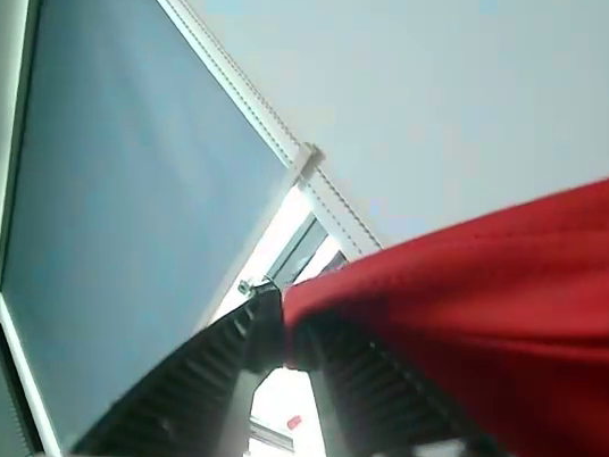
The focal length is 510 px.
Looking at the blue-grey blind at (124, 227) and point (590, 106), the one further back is the blue-grey blind at (124, 227).
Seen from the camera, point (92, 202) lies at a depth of 112.8 cm.
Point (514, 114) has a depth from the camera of 41.1 cm.
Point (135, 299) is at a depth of 101.5 cm.
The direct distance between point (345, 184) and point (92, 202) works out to 77.7 cm.
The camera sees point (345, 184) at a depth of 53.6 cm.
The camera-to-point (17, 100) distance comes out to 138.9 cm.
